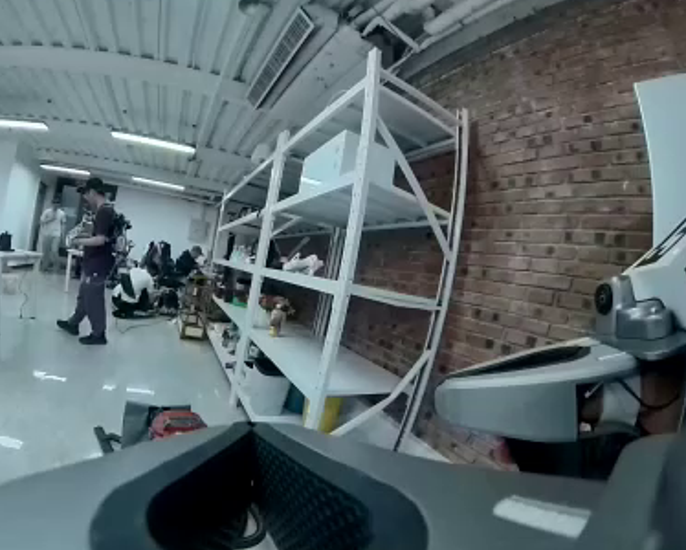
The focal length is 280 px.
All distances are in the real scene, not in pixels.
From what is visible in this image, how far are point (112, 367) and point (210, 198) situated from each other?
4182mm

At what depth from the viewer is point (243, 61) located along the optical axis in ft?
7.02

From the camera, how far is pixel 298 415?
4.964 feet

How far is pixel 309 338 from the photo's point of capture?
74.46 inches

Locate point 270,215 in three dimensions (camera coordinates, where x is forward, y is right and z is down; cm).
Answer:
(175.4, -45.8, -39.7)

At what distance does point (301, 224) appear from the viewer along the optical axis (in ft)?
7.50

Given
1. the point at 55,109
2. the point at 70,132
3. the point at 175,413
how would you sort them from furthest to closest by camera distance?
the point at 70,132 > the point at 55,109 > the point at 175,413

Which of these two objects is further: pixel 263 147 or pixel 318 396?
pixel 263 147

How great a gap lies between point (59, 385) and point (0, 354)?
68.6 centimetres

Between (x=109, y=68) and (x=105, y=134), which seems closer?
(x=109, y=68)

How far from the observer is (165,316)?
11.348ft

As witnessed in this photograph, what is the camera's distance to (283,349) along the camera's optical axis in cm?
145.1

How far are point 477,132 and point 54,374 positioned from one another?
296.9 centimetres

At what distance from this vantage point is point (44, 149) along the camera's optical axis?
3.05m

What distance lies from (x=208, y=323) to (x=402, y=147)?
8.948ft

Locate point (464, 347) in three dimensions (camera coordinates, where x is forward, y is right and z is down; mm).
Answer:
(1286, 570, 320)

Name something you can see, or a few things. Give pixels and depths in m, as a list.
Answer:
- vacuum cleaner [167,420]: 0.718 m

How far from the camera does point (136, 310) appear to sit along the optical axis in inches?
117.69
